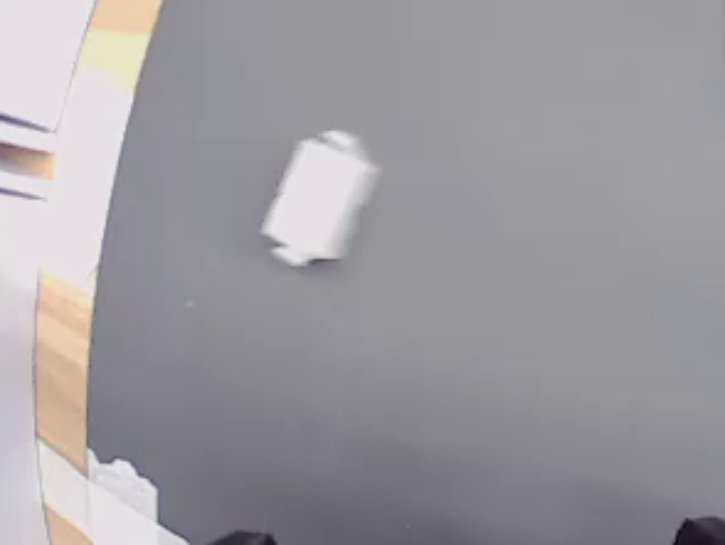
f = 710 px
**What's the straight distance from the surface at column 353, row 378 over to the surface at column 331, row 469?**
Roughly 0.027 m.

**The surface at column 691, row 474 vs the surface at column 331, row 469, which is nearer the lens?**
The surface at column 691, row 474.

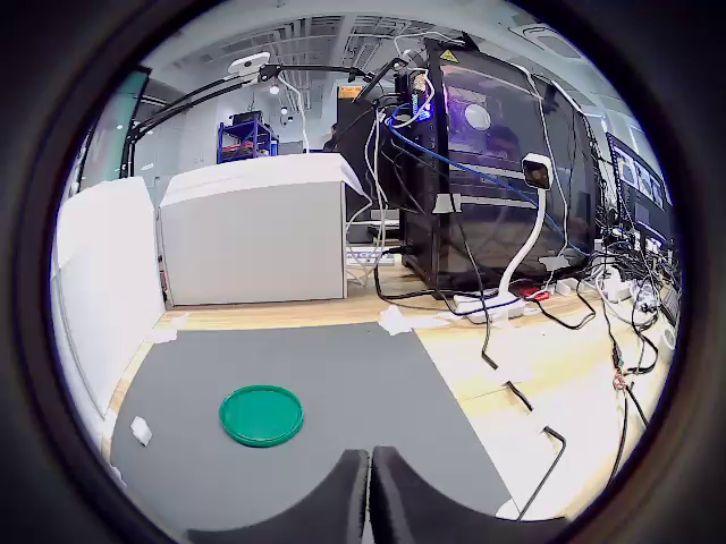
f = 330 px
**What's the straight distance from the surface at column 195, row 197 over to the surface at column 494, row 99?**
Roughly 0.535 m.

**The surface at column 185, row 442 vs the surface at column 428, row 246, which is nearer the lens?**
The surface at column 185, row 442.

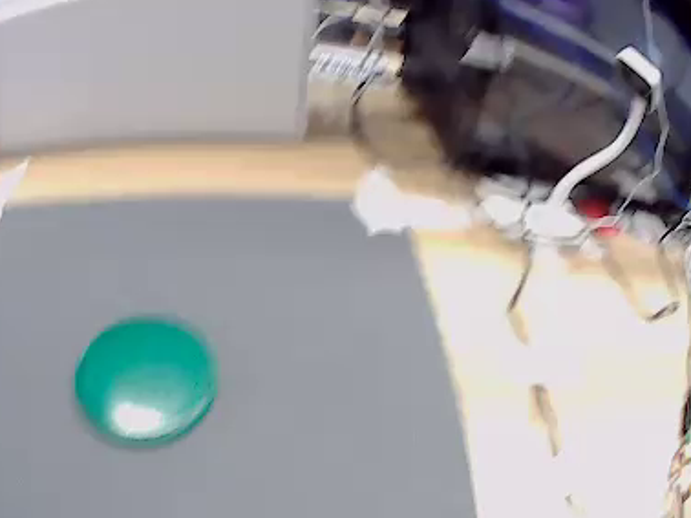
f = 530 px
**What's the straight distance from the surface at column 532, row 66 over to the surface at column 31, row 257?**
Roughly 0.458 m.

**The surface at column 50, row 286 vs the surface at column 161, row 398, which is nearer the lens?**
The surface at column 161, row 398.

